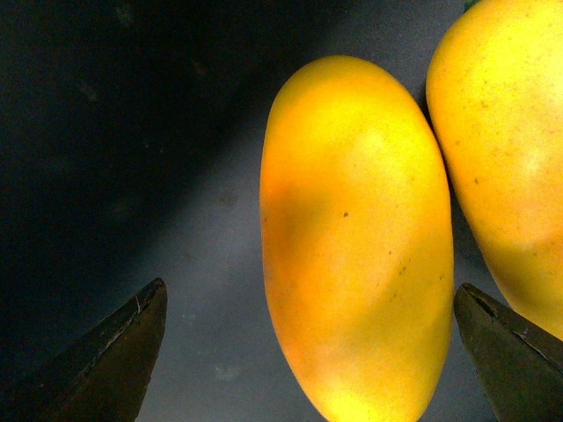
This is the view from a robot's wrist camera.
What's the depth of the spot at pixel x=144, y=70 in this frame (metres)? about 0.133 metres
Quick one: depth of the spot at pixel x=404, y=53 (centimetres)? about 11.7 centimetres
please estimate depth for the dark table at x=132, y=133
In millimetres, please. about 142 millimetres
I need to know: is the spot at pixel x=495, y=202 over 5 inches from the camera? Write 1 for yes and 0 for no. 0
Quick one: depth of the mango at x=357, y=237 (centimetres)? about 8.4 centimetres
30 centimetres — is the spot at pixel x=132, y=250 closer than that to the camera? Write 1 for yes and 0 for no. 1
